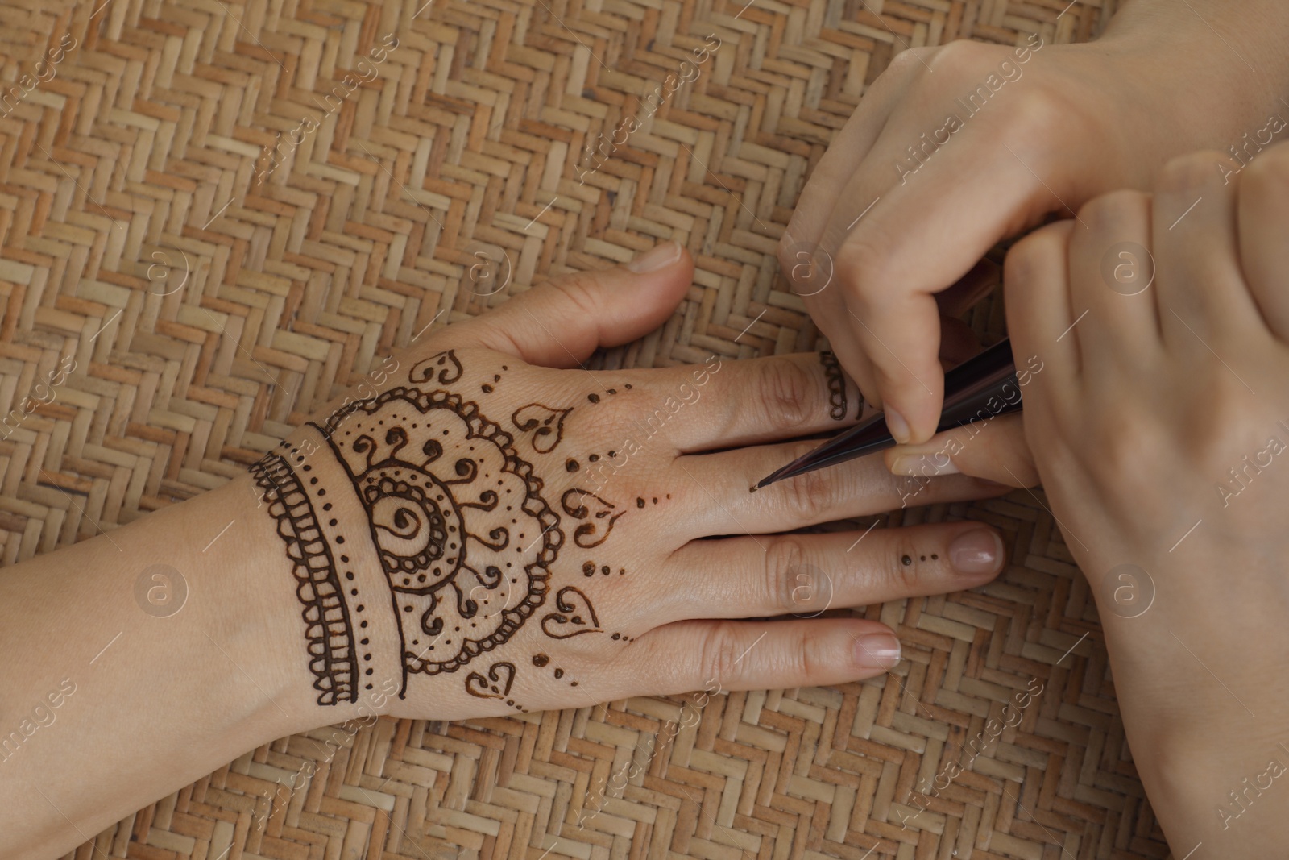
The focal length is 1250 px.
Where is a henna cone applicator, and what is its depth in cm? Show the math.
Location: (960, 408)
Opposite edges: (757, 488), (1015, 371)
Apparent span = sqrt((1015 - 757)^2 + (488 - 371)^2) = 283 px
Real span ≈ 6.6 cm
Distance from the camera = focal length * real span / apparent span = 1250 * 6.6 / 283 = 29.2 cm
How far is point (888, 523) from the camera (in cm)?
33.6
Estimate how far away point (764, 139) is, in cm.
34.3
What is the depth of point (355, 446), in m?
0.330
